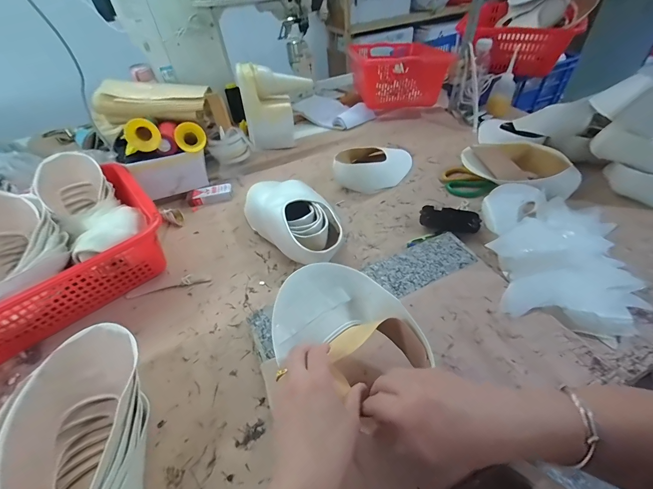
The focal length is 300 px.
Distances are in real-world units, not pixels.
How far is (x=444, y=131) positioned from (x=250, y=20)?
0.681 m

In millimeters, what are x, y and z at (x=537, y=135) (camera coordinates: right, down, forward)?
(493, -254, 695)

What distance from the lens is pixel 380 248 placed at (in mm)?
567

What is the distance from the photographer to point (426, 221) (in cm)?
59.8

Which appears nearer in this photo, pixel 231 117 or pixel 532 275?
pixel 532 275

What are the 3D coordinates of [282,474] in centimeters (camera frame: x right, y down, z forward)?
(-3.6, 18.7, 24.3)

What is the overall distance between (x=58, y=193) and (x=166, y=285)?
0.992 ft

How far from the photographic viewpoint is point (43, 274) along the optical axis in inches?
17.74

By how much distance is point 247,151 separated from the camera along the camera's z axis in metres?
0.787

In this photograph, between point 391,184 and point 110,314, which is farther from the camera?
point 391,184

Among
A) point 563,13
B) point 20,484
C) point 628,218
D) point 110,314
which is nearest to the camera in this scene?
point 20,484

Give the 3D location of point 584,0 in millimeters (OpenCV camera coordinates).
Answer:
(643, -610, 744)

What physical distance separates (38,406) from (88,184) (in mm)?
455

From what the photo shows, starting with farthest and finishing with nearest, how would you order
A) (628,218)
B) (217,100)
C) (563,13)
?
1. (563,13)
2. (217,100)
3. (628,218)

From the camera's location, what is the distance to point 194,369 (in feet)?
1.424

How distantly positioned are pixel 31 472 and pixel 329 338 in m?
0.346

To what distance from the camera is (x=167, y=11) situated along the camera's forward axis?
733 millimetres

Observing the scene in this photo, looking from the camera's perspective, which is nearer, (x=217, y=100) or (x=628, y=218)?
(x=628, y=218)

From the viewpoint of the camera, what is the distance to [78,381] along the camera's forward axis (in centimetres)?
38.3

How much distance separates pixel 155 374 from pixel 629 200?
3.017ft

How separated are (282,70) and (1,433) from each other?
106.9 centimetres

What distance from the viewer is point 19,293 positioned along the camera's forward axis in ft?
1.340

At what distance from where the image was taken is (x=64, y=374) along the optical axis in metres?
0.380
